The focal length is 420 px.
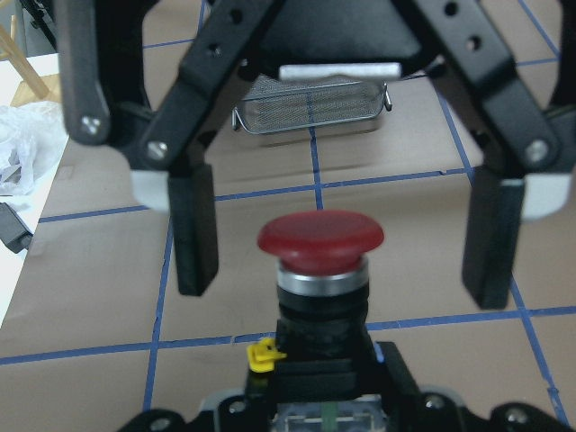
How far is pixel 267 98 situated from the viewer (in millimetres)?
778

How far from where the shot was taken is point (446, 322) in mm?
527

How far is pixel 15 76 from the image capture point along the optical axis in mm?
966

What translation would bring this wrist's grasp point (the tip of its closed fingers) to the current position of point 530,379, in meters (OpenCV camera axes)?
(0.264, 0.131, 0.318)

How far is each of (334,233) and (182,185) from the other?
45 mm

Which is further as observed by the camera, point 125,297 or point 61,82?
point 125,297

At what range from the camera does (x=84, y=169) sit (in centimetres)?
75.7

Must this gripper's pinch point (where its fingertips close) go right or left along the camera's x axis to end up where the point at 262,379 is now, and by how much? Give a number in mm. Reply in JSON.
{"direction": "left", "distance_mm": 21}

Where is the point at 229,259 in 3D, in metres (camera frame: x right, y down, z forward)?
(-0.093, 0.066, 0.616)

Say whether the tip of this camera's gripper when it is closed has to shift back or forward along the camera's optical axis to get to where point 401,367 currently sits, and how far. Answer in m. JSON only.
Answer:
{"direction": "back", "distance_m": 0.025}

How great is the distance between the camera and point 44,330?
58.6cm

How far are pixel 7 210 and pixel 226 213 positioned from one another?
1.354 feet

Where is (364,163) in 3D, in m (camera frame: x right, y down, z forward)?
(0.119, -0.086, 0.690)

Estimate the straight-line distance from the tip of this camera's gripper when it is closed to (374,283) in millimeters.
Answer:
422

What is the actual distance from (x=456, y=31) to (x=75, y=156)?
819 millimetres

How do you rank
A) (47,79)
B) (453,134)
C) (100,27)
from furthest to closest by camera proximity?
(47,79) > (453,134) > (100,27)

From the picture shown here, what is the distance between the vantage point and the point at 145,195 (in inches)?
4.73

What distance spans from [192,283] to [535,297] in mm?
530

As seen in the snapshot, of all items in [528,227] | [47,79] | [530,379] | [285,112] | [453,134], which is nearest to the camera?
[530,379]

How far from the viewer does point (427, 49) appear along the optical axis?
10.0cm

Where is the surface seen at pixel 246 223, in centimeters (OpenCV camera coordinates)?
(-7.1, 1.3, 64.9)

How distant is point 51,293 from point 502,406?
659 mm

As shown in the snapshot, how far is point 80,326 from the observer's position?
1.913ft

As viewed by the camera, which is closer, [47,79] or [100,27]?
[100,27]

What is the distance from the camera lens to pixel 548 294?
53.2cm

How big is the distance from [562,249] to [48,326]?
722 mm

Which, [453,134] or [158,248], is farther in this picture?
[453,134]
